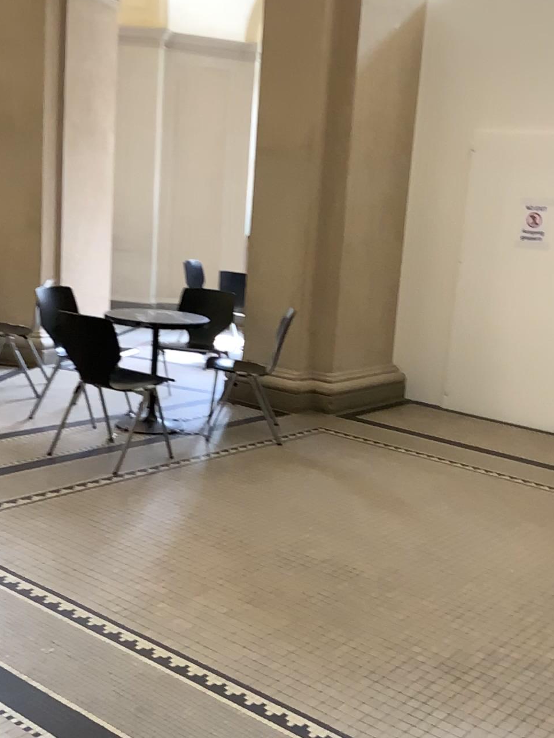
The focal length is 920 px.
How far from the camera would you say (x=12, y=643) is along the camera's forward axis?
9.83 ft

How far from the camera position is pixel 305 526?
4254mm

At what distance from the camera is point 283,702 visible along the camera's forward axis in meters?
2.72

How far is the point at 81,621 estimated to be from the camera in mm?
3171

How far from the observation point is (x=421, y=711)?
8.92 feet

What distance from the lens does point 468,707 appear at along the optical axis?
2.76 metres

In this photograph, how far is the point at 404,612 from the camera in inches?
134

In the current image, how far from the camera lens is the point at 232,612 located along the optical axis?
331cm

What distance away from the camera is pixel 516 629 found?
3304mm
